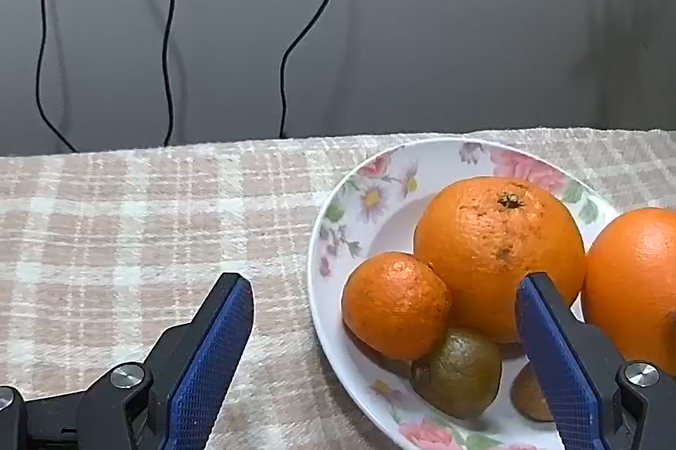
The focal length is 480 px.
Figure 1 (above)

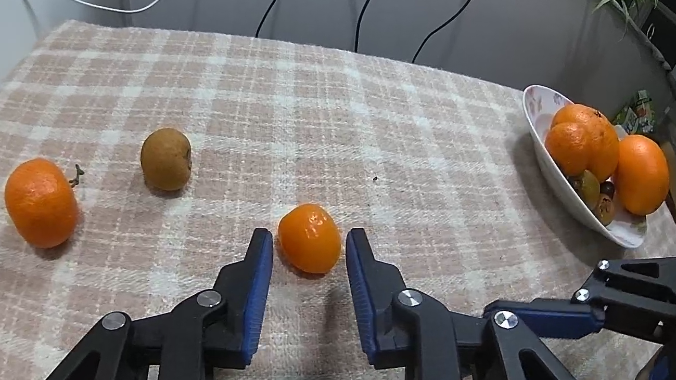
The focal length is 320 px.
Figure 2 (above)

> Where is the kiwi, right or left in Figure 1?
Right
